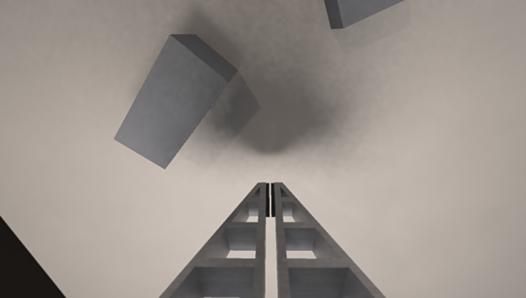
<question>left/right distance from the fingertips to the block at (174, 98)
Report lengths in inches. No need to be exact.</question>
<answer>Left by 2 in</answer>
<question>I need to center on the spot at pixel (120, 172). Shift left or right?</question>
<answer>Left</answer>
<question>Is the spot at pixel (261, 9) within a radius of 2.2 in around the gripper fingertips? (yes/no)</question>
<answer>No</answer>
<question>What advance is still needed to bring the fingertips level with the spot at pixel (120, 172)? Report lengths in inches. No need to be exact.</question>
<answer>About 1 in</answer>
